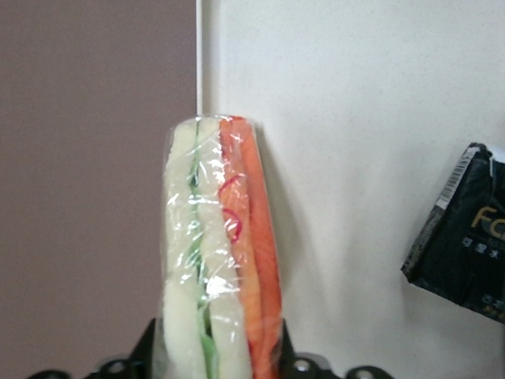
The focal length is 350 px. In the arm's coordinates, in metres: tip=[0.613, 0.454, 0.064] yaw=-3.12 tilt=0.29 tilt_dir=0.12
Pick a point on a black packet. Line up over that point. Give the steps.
Black packet: pixel (459, 259)
Going straight down, the gripper lands at: (220, 332)
Error right in the image ≈ 0.101 m
Error up in the image ≈ 0.029 m
Image right, in the arm's axes = (cos(yaw), sin(yaw)) = (cos(-3.12), sin(-3.12)) = (-1.000, -0.022)
Image up, in the arm's axes = (-sin(yaw), cos(yaw)) = (0.022, -1.000)
Move = error right × image right + error up × image up = 0.101 × (-1.000, -0.022) + 0.029 × (0.022, -1.000) = (-0.100, -0.031) m
Goal = tip + move = (0.613, 0.454) + (-0.100, -0.031) = (0.513, 0.423) m
Distance to move = √((-0.100)² + (-0.031)²) = 0.105 m
Already lined up (within 0.02 m)? 0.105 ≥ 0.02, so no
